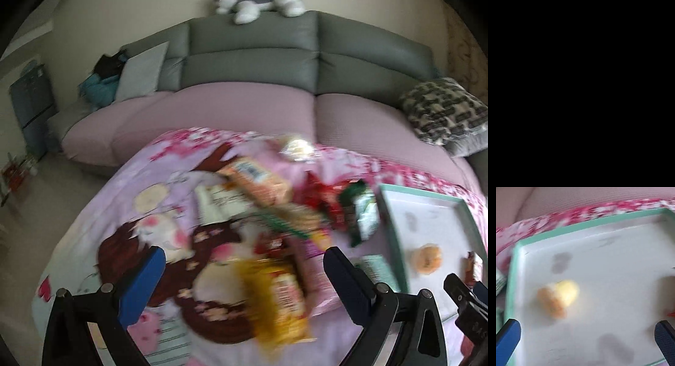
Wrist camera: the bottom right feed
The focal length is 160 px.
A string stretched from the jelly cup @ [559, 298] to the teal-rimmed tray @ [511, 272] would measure four inches.
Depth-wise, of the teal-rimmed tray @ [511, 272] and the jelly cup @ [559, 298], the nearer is the jelly cup.
